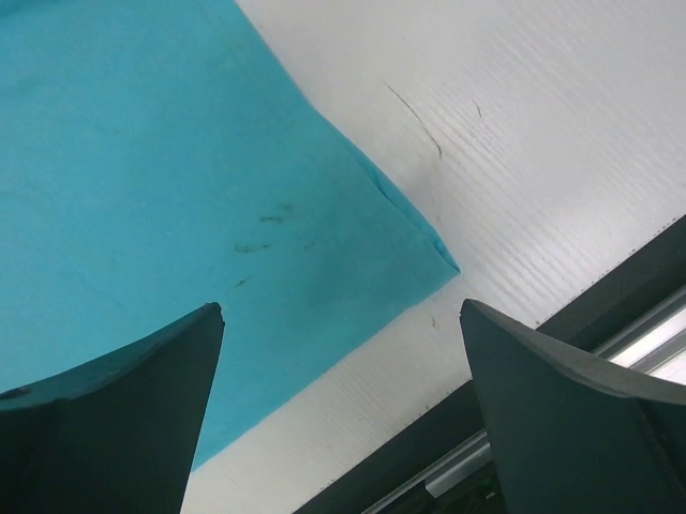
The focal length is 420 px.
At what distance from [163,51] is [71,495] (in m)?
0.247

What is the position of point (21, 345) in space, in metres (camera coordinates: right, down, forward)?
(-0.240, 0.067, 0.311)

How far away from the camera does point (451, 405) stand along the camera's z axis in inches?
10.09

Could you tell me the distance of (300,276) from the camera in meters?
0.255

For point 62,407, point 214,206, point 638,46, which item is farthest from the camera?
point 214,206

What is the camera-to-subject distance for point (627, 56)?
0.670 feet

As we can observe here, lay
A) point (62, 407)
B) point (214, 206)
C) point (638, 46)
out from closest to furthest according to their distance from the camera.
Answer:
point (62, 407), point (638, 46), point (214, 206)

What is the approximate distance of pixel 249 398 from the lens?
0.279 metres

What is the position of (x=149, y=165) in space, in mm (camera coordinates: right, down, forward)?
(-121, -57, 261)

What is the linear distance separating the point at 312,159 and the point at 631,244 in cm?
17.8

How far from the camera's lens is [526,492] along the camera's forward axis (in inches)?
3.89

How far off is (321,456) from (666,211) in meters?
0.248

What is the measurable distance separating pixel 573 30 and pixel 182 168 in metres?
0.226

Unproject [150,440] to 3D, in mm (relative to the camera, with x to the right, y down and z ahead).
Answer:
(-44, 42, 95)

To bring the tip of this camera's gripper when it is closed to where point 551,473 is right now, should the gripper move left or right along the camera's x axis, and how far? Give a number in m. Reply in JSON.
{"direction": "right", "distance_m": 0.045}

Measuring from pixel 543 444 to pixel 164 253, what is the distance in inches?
9.61

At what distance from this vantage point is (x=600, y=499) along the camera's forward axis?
73mm

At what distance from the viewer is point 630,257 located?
8.71 inches

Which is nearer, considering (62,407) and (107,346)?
(62,407)

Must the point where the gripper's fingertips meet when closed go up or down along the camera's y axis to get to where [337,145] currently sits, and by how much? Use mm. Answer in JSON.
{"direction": "up", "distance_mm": 81}

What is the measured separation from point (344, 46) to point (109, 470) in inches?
8.62

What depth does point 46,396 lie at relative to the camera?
70 mm

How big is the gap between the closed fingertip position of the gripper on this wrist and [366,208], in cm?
10.3

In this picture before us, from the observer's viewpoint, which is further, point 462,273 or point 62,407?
point 462,273

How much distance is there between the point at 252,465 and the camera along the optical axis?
0.290 metres

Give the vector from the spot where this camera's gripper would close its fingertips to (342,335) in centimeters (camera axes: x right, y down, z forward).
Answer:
(0.1, 3.1, 10.9)
